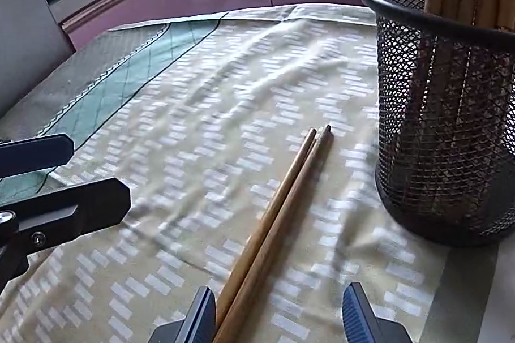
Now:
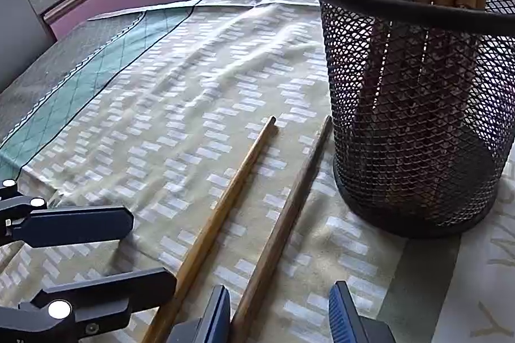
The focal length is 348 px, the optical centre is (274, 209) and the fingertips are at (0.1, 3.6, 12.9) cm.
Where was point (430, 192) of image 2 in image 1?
[475, 202]
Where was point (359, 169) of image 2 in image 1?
[405, 180]
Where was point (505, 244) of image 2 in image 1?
out of view
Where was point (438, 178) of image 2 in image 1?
[481, 189]
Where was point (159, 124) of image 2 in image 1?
[194, 134]
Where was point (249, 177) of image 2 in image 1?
[293, 188]
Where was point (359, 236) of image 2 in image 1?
[405, 246]
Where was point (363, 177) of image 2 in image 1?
[408, 188]
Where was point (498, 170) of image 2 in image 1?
out of view
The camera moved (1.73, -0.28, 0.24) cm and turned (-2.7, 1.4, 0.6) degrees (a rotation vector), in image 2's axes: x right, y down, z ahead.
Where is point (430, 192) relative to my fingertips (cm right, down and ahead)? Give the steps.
In image 1: (475, 202)
Lens distortion: too large to triangulate
Depth ~ 11.6 cm
Right of the camera ~ 5.6 cm
Down from the camera ~ -0.6 cm
From the fingertips = (right, down, depth) - fingertips = (5.6, -0.6, 11.6) - (0.1, 3.6, 12.9) = (5.5, -4.2, -1.3) cm
Is that point where the fingertips would close? no
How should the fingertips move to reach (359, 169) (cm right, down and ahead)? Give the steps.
In image 1: (405, 180)
Lens distortion: too large to triangulate
Depth ~ 13.1 cm
Right of the camera = (x - centre x) * depth / focal length = (359 - 274) * 13.1 / 348 = 3.2 cm
Down from the camera = (y - centre y) * depth / focal length = (169 - 209) * 13.1 / 348 = -1.5 cm
From the fingertips = (right, down, depth) - fingertips = (3.2, -1.5, 13.1) - (0.1, 3.6, 12.9) = (3.1, -5.1, 0.2) cm
Is that point where the fingertips would close? no
